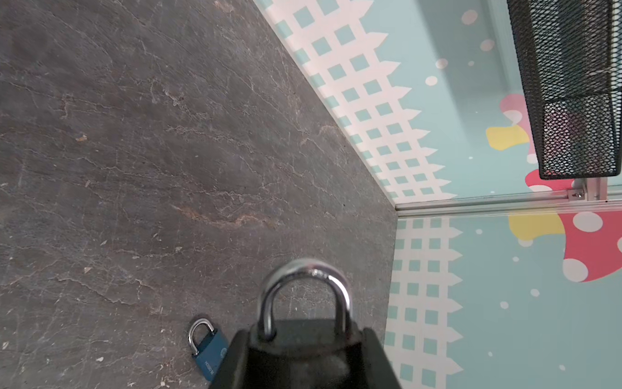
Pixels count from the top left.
Prompt: how far away is the black padlock at pixel (302, 378) from the camera in this shot
(in cm)
Response: 7.8 centimeters

Prompt: Estimate how far from the lens the shackle at pixel (304, 271) is. (in cm)
Response: 8.4 centimeters

Prompt: As seen in the photo, which lies farther from the camera: the point at (135, 165) or the table at pixel (69, 100)?
Response: the point at (135, 165)

Prompt: Find the distance between the point at (590, 252) and the camera. (in cm)
Response: 66.4 centimeters

Prompt: Depth reading at the point at (251, 241)? (in cm)
Response: 43.6 centimeters

Prompt: Taking depth into account, what's the distance between the table at pixel (69, 100) and the point at (590, 252)? (in cm)
Response: 91.2 centimeters

Prompt: Compute the depth difference, the point at (329, 196) minus the point at (123, 281). (in cm)
Response: 31.4 centimeters

Prompt: What is the distance between the black padlock at pixel (302, 378) and the shackle at pixel (304, 271), measured point to point? (in cm)
Response: 2.4 centimeters

